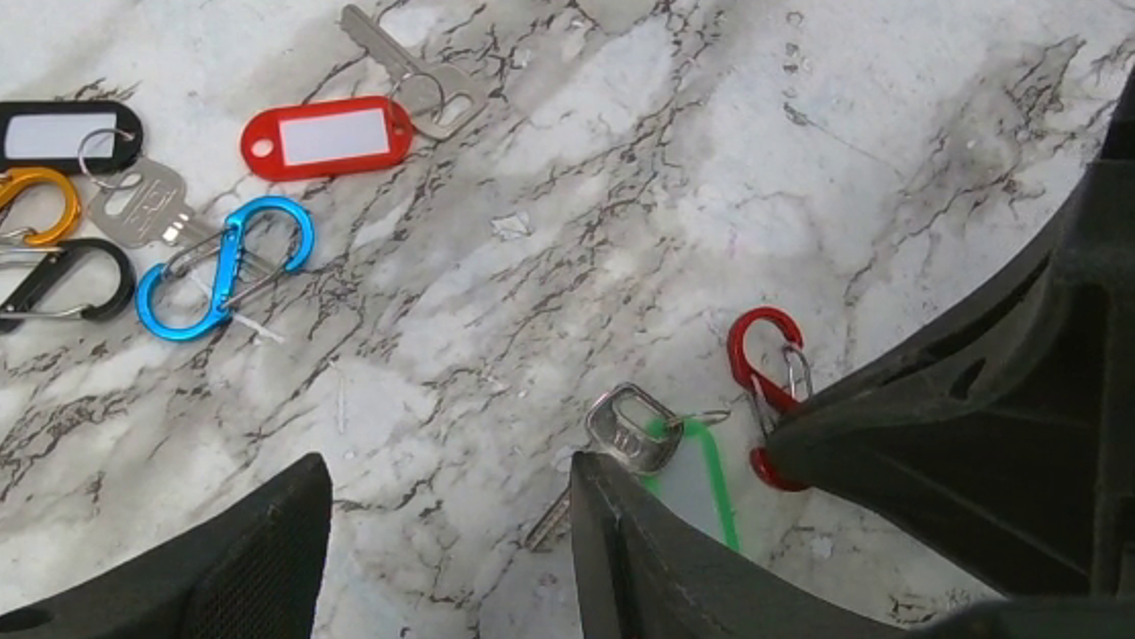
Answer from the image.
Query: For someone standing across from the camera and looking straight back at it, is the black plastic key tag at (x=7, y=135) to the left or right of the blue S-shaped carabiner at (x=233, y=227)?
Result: right
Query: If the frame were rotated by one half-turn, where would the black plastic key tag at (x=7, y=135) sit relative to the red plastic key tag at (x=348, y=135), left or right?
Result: right
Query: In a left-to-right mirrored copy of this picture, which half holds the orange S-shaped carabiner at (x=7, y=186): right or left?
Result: right
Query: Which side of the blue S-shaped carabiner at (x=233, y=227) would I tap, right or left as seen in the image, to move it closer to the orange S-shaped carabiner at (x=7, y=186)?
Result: right
